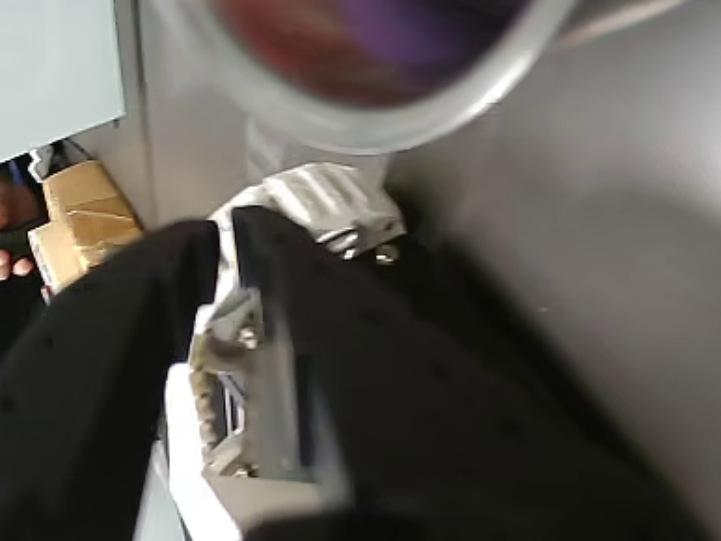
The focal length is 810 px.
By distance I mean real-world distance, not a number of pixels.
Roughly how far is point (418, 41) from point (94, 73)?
395mm

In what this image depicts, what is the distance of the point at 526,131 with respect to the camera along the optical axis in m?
0.27

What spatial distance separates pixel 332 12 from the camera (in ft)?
0.75

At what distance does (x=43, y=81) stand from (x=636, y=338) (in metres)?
0.43

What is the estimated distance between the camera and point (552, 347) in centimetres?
30.7

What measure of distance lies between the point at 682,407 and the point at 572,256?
6.7 cm

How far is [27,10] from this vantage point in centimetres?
47.0

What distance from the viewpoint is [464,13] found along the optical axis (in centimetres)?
22.2

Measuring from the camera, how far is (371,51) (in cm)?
21.2

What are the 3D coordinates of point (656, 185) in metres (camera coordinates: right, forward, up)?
(0.093, 0.234, 0.027)

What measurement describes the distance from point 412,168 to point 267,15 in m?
0.13

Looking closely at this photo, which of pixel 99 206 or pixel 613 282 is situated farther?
pixel 99 206

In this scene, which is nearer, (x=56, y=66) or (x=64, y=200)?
(x=56, y=66)

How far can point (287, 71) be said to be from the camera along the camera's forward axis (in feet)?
0.68

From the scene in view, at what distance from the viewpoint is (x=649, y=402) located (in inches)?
10.64

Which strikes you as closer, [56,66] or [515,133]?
[515,133]

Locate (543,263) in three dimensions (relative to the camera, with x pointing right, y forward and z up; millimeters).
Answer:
(68, 294, 3)

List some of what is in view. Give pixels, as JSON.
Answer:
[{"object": "pan", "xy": [351, 86]}]
